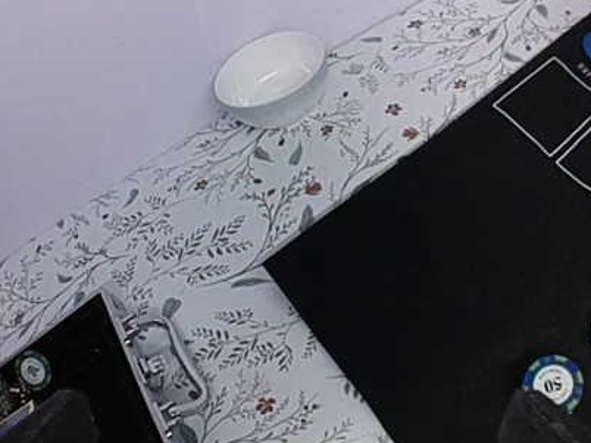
Along the approach vector, what's the offset from the TCP to the blue-white chip at pixel [554, 376]?

roughly 5.0 inches

Determine if the blue-white chip at pixel [554, 376] is positioned left of the end effector.

no

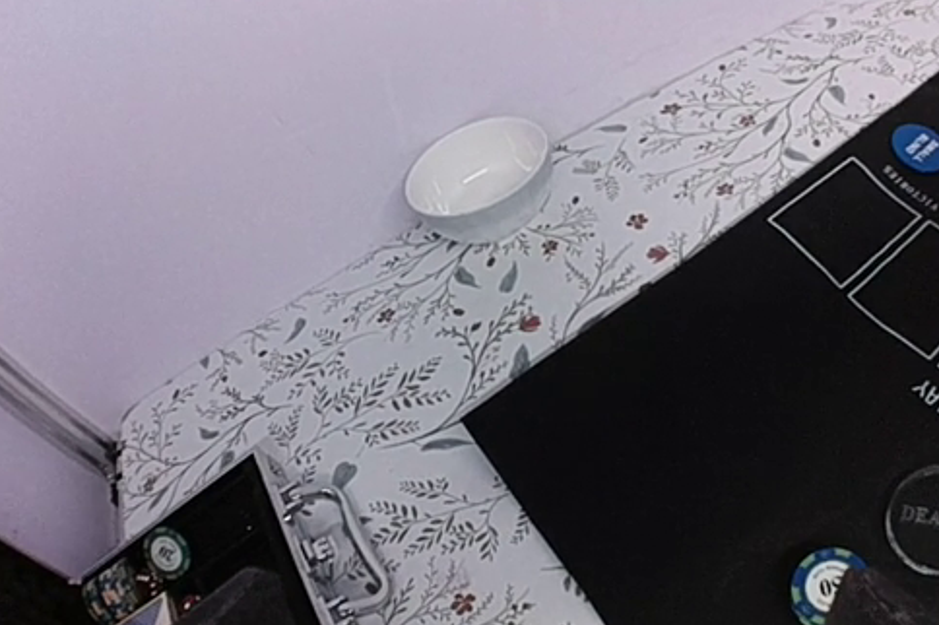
Along the approach vector, what's the offset from the TCP to the blue-white chip at pixel [819, 575]?

roughly 5.3 inches

Determine if the blue-white chip at pixel [819, 575] is positioned left of the end effector.

no

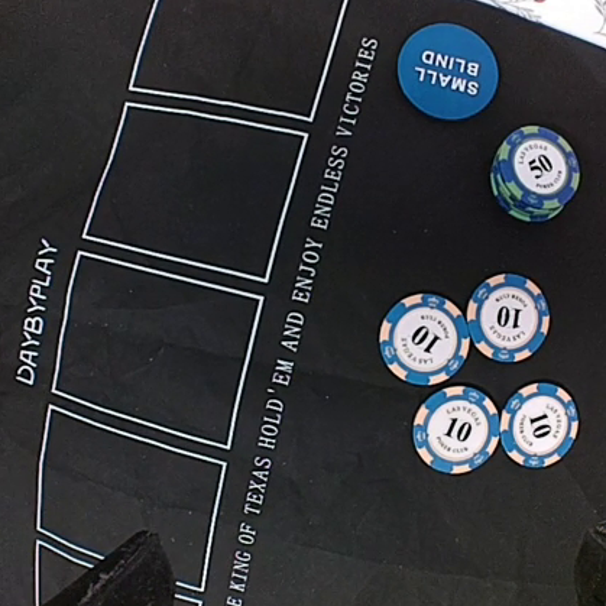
Along the approach vector, what's the offset from the TCP to the blue-white chip at pixel [457, 428]?

roughly 4.3 inches

Determine if the blue-white chip at pixel [457, 428] is positioned left of the end effector.

no

